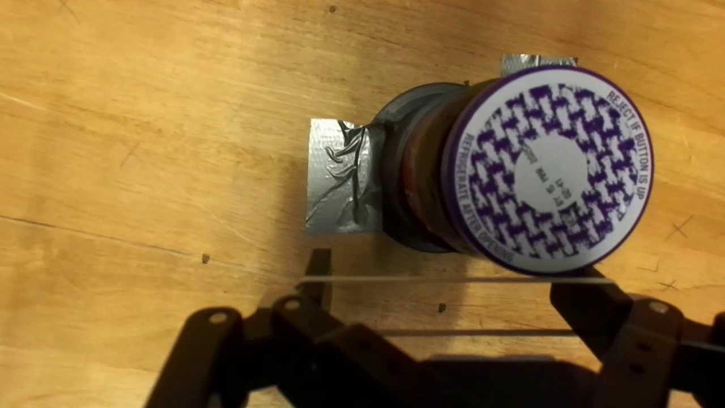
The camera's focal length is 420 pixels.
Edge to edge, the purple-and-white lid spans 2.5 inches.
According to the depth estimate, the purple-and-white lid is 4.8 inches from the camera.
